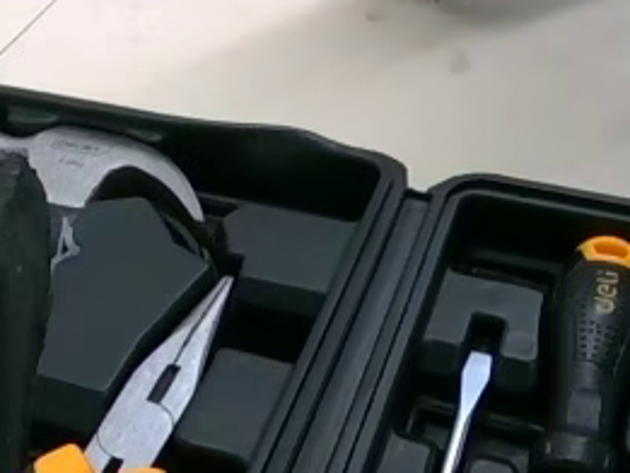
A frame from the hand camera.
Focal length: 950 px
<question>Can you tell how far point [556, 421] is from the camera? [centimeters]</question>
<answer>22.8 cm</answer>
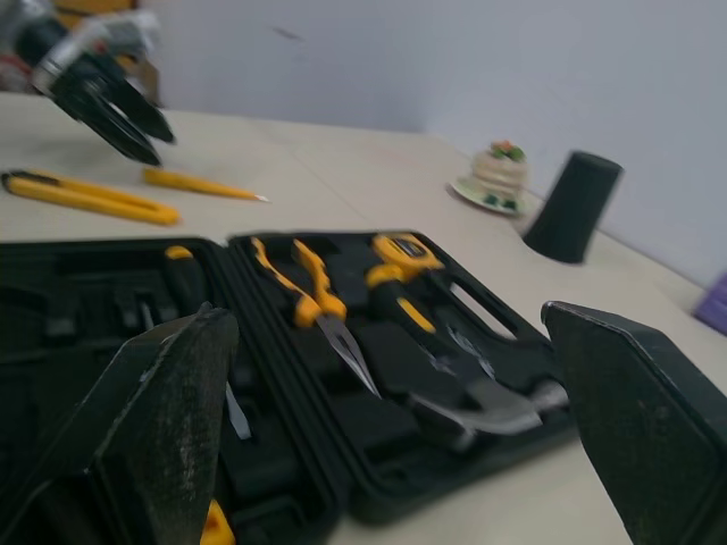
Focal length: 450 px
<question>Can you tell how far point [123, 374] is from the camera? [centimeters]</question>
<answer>6.4 cm</answer>
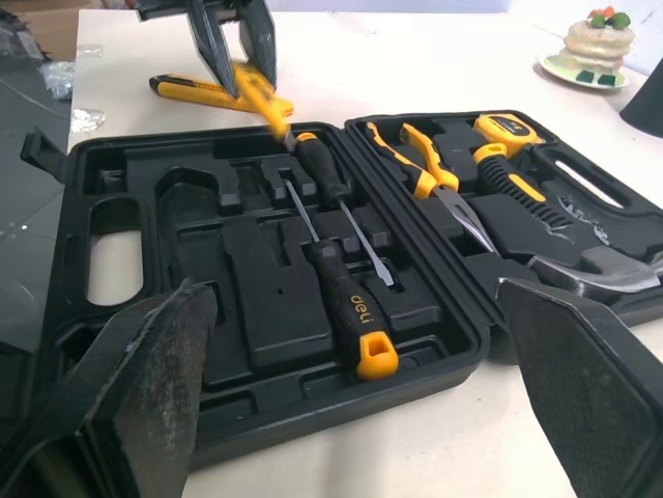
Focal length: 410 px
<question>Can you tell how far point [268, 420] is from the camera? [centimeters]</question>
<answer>15.0 cm</answer>
